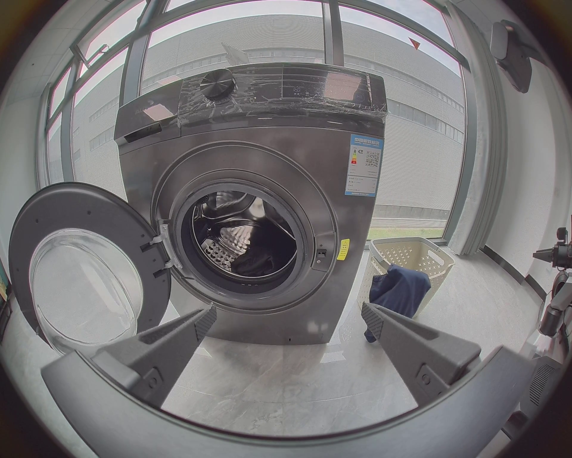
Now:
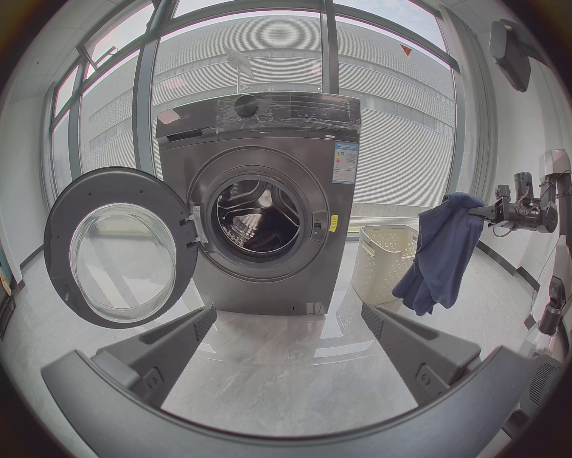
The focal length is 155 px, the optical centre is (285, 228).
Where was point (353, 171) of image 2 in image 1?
[374, 177]
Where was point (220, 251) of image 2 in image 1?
[198, 279]
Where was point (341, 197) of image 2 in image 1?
[356, 215]
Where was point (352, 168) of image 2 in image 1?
[373, 174]
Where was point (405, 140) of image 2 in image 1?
[415, 140]
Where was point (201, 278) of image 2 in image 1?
[180, 305]
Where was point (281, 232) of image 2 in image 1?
[274, 253]
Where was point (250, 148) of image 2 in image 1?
[224, 144]
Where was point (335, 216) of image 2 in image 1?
[346, 241]
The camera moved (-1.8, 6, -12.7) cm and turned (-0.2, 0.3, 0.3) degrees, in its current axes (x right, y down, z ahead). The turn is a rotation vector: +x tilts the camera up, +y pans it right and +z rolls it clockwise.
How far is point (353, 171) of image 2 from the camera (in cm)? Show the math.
Same point in image 1: (374, 177)
Lens distortion: too large to triangulate
Depth by eye ≈ 38.7 cm
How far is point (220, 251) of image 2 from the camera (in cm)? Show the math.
Same point in image 1: (198, 279)
Lens distortion: too large to triangulate
Depth by eye ≈ 50.7 cm
